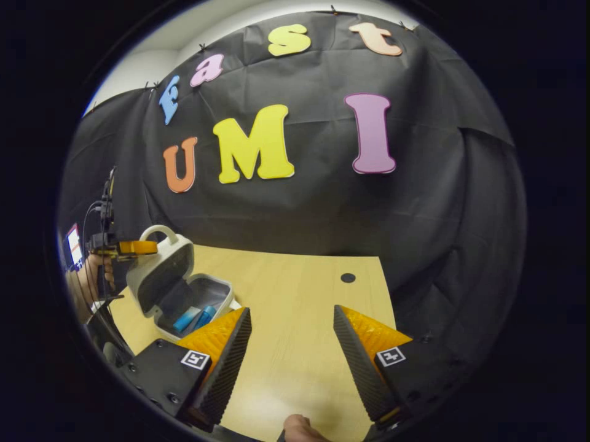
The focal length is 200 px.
> How far apart, point to point, are the surface at <288, 250> and the wooden table at <297, 288>? (in inches)
9.3 in
> Estimate how far from the lens the wooden table at <297, 288> is. (in inches)
26.3 in
> Quick one: the surface at <136, 324> or the surface at <188, 207>, which is farther out from the camera?
the surface at <188, 207>
> From where this photo was taken, how far away is the surface at <176, 169>? (in inches)
35.0 in
> Which of these two is further from the camera: the surface at <449, 164>, the surface at <252, 374>?
the surface at <449, 164>
> camera to the surface at <288, 250> longer than camera to the surface at <206, 348>?
yes
